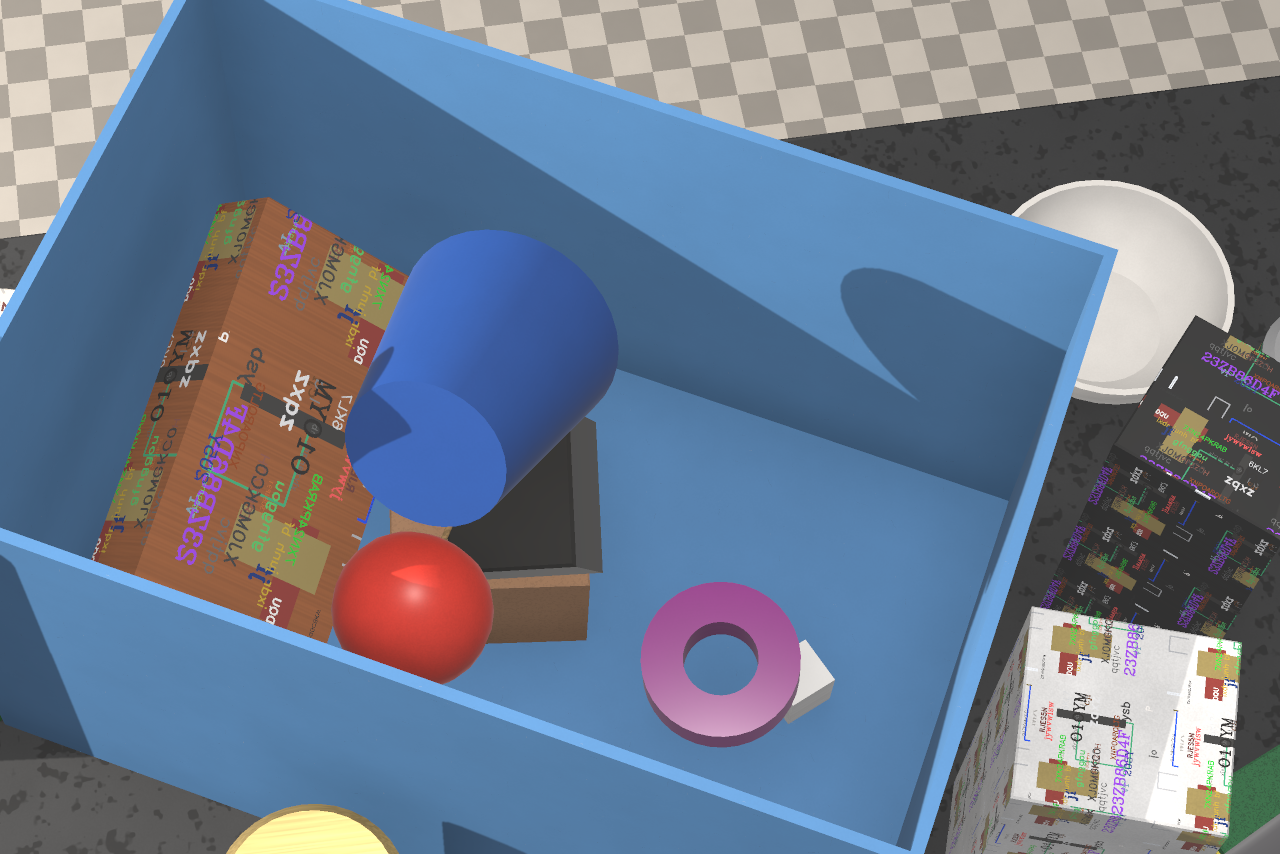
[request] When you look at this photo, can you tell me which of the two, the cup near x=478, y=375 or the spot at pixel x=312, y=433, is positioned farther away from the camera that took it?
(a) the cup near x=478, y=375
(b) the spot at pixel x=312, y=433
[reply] (b) the spot at pixel x=312, y=433
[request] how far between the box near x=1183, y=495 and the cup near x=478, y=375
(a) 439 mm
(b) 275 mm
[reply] (b) 275 mm
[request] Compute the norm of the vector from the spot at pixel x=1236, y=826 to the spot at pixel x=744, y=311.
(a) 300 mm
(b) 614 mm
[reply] (a) 300 mm
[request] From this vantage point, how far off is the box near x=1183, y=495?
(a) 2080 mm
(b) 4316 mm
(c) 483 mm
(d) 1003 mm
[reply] (d) 1003 mm
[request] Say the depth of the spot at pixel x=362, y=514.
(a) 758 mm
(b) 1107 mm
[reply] (b) 1107 mm
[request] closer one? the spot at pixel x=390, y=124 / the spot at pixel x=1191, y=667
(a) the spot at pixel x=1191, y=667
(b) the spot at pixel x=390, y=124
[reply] (a) the spot at pixel x=1191, y=667
